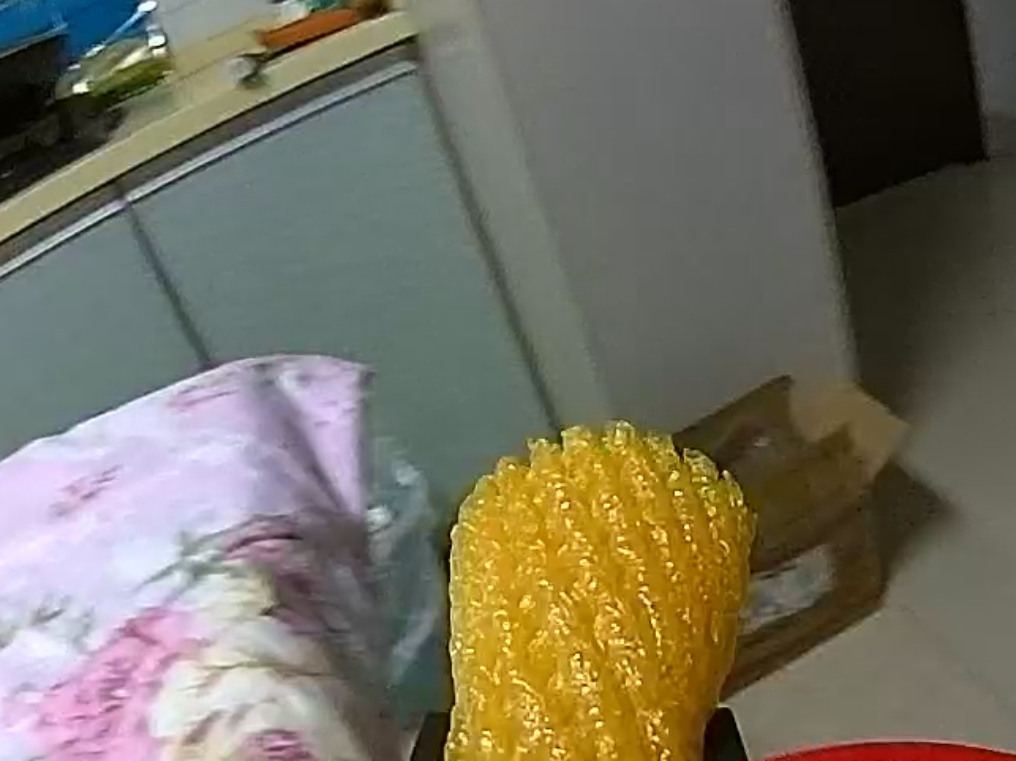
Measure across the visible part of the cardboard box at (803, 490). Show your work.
Physical span ≈ 31.1 cm
Edge pixels: (780, 377), (833, 632)
Span in the image = √((833 − 780)² + (632 − 377)²) = 260 px
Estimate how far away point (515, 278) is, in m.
1.19
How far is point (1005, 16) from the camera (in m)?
1.88
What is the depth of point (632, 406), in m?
1.09
